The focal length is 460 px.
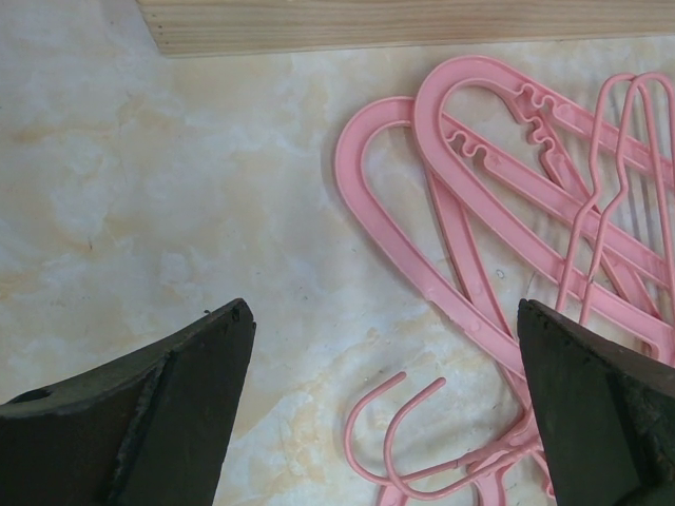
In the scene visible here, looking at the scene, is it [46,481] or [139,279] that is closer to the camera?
[46,481]

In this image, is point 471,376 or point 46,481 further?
point 471,376

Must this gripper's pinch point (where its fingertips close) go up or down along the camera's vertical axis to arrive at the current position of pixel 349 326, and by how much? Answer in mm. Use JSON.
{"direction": "down", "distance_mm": 22}

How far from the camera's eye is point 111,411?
0.253 feet

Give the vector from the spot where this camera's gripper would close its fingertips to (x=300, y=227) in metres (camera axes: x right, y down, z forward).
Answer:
(-0.035, -0.033, 0.104)

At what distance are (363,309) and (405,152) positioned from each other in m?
0.094

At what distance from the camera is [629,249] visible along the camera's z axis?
0.276 m

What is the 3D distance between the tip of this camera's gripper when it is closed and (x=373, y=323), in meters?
0.111

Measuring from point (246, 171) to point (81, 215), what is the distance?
8.2 cm

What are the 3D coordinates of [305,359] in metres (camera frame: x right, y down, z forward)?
(-0.017, 0.058, 0.251)

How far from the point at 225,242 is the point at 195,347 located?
0.143m

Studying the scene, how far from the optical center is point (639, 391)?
0.240 feet

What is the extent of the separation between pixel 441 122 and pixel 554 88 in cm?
9.3

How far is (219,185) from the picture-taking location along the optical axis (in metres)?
0.247

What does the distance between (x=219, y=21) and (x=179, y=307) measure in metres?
0.140

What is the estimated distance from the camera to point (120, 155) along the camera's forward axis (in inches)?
9.49

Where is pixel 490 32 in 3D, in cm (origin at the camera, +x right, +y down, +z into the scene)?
(9.0, -13.0, 25.9)

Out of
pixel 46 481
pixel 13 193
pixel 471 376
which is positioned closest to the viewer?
pixel 46 481

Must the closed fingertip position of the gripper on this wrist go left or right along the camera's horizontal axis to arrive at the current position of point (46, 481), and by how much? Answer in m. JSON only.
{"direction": "left", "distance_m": 0.054}

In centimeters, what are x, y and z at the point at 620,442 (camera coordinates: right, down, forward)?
(5.3, 3.5, 7.9)

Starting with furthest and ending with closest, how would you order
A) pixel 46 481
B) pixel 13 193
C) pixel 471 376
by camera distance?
pixel 471 376 > pixel 13 193 > pixel 46 481

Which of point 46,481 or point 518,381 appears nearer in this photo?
point 46,481

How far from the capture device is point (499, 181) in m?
0.269

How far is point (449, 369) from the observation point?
0.864 feet

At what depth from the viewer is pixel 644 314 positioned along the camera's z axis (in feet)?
0.893

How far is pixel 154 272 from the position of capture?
0.242 metres

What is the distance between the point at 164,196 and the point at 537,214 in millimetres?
216
